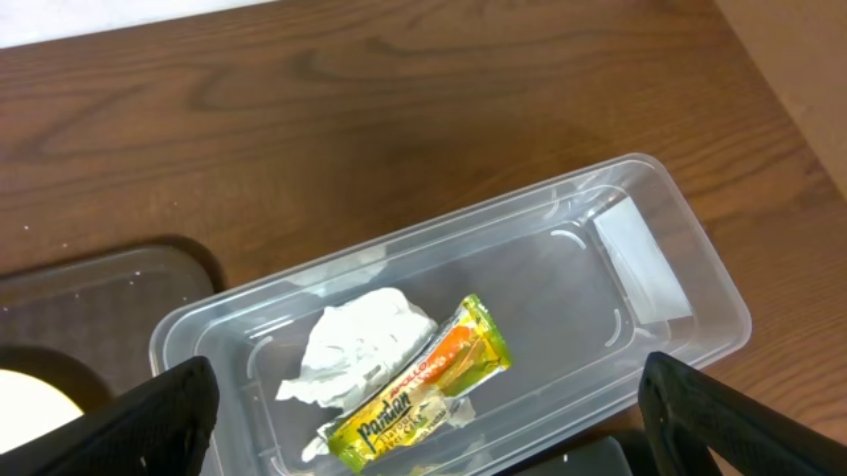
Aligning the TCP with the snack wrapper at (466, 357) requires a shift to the right.
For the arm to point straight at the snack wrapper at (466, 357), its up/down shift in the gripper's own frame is 118 mm down.
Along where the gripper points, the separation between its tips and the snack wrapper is 151 mm.
